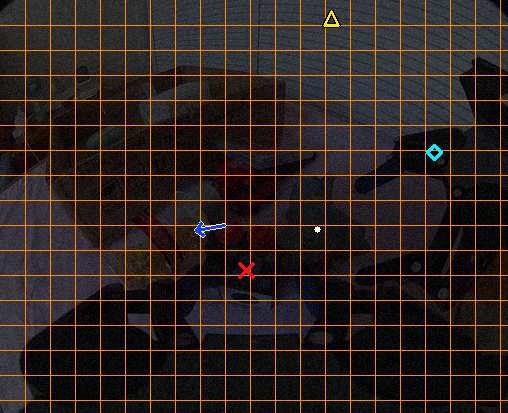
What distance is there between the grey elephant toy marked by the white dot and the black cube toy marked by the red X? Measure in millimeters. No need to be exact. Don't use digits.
fifty millimetres
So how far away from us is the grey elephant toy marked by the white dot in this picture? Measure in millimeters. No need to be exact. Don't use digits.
one hundred forty-two millimetres
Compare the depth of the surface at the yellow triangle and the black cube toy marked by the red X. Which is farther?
the surface at the yellow triangle
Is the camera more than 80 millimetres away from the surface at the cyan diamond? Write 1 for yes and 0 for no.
1
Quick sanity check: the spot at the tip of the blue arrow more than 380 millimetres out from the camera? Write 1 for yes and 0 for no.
0
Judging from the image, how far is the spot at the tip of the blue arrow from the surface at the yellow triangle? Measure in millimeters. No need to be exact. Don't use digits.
five hundred fifty-seven millimetres
